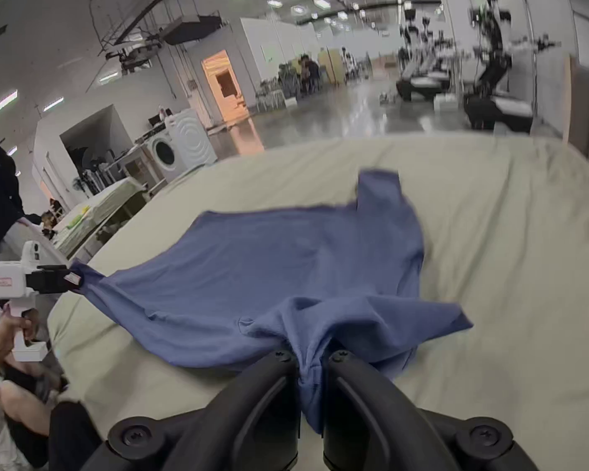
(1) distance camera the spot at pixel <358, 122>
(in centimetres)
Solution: Approximately 270.0 centimetres.
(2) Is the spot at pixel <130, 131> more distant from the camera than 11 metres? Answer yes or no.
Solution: No
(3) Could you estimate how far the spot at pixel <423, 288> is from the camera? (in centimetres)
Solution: About 29.6 centimetres from the camera.
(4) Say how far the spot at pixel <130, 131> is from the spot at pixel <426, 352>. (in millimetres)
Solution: About 7989 millimetres.
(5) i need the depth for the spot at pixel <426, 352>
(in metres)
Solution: That's 0.228 metres.
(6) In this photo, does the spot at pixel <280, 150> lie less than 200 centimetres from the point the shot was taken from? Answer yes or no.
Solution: Yes
